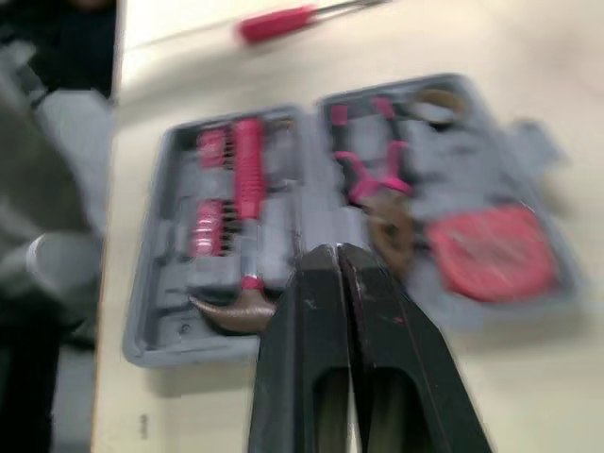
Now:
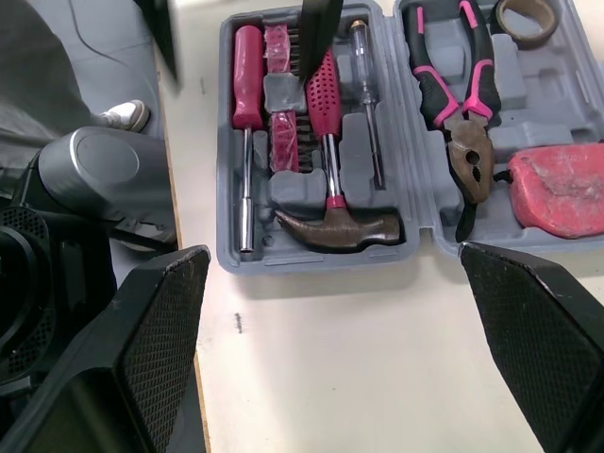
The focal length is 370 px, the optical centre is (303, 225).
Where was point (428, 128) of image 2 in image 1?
[349, 207]
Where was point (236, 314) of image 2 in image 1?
[143, 416]
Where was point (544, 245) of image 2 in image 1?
[472, 316]
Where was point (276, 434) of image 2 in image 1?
out of view
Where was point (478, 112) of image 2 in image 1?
[393, 187]
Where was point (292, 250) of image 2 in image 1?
[204, 337]
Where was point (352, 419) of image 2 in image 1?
out of view
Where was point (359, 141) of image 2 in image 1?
[280, 223]
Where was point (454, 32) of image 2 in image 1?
[374, 123]
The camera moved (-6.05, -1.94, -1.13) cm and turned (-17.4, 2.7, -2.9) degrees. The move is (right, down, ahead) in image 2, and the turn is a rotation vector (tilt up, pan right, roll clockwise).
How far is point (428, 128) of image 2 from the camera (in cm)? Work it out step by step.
In image 1: (349, 207)
Lens distortion: small
Corrected for the turn = (349, 207) rotated by (17.4, -2.7, 2.9) degrees = (337, 92)
Parallax in x = 337 − 428 = -91 px
Pixels from centre = 337 − 303 = 34 px
Depth = (focal length × move right − pixels from centre × move ahead) / parallax = (370 × (-6.05) − 34 × (-1.13)) / (-91) = (-2238.5 − (-38.42)) / (-91) = -2200.08 / (-91) = 24.2 cm
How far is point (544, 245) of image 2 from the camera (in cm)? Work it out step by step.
In image 1: (472, 316)
Lens distortion: small
Corrected for the turn = (472, 316) rotated by (17.4, -2.7, 2.9) degrees = (445, 209)
Parallax in x = 445 − 544 = -99 px
Pixels from centre = 445 − 303 = 142 px
Depth = (focal length × move right − pixels from centre × move ahead) / parallax = (370 × (-6.05) − 142 × (-1.13)) / (-99) = (-2238.5 − (-160.46)) / (-99) = -2078.04 / (-99) = 21.0 cm
